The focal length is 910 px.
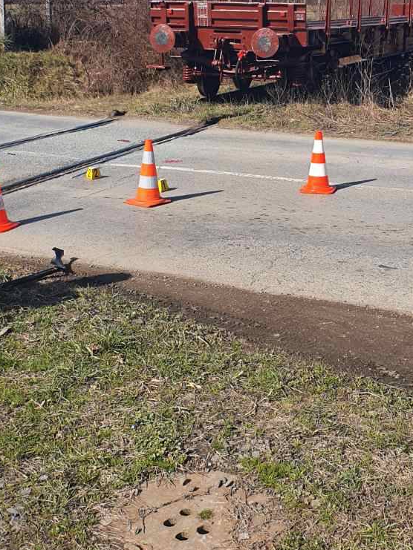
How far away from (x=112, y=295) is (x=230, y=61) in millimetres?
10100

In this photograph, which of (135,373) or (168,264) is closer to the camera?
(135,373)

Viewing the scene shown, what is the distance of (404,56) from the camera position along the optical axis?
80.4 ft

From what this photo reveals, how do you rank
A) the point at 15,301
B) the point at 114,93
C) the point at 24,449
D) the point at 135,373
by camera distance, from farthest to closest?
the point at 114,93
the point at 15,301
the point at 135,373
the point at 24,449

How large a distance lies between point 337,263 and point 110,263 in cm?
172

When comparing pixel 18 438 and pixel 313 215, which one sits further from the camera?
pixel 313 215

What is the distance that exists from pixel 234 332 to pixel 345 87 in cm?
1257

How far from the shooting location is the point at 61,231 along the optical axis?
310 inches

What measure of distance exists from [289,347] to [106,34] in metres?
16.6

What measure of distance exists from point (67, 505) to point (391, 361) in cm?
211

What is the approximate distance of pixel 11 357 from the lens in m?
5.01

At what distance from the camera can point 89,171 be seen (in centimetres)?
1003

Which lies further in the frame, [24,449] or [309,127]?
[309,127]

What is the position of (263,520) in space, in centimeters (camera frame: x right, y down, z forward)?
(21, 91, 356)

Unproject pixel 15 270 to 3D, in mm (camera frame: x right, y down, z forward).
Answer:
(-1372, -39, 6659)

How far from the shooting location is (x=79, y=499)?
3.73 m

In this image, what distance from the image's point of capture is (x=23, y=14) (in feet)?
70.1

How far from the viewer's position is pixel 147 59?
63.5 feet

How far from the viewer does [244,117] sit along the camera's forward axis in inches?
570

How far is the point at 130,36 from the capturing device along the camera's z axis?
19883 mm

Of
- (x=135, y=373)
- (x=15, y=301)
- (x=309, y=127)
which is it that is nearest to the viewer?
(x=135, y=373)

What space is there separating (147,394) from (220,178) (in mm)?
5796

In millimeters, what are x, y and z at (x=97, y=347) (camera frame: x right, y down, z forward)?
(-598, 392, 5126)
